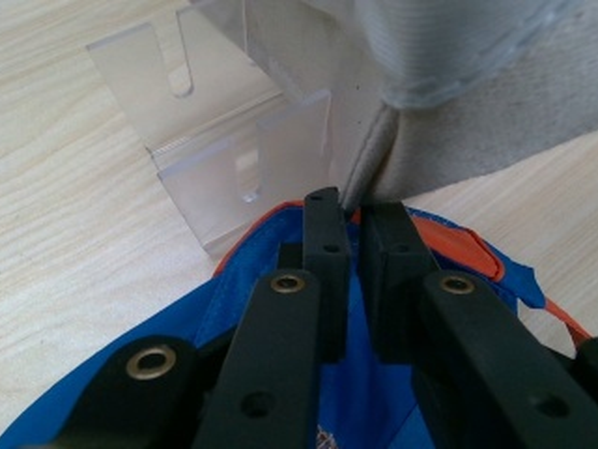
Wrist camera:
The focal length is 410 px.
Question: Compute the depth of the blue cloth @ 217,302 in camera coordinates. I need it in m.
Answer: Around 0.130m

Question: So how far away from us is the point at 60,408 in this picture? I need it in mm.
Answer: Around 107mm

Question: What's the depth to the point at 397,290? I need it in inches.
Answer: Around 3.3in

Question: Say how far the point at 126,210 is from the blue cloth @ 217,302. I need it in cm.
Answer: Around 9.5cm

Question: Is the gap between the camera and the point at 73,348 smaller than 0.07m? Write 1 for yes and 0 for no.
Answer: 0

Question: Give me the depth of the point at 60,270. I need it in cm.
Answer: Around 18.7cm

